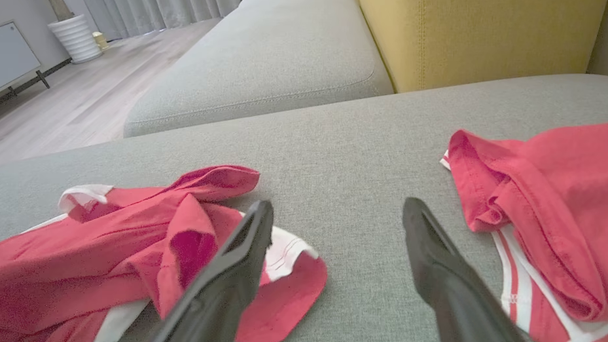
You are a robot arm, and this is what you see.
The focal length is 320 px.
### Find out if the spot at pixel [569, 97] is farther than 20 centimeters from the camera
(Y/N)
Y

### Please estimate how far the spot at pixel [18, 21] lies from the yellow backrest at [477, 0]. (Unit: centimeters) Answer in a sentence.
Measured point to point, the spot at pixel [18, 21] and the yellow backrest at [477, 0] are 374.2 centimeters apart.

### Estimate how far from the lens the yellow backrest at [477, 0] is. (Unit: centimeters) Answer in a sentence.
The yellow backrest at [477, 0] lies at roughly 44.6 centimeters from the camera.

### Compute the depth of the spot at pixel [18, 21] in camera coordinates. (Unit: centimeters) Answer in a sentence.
The distance between the lens and the spot at pixel [18, 21] is 286.8 centimeters.

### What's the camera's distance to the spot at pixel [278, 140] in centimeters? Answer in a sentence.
Seen from the camera, the spot at pixel [278, 140] lies at a depth of 37.6 centimeters.

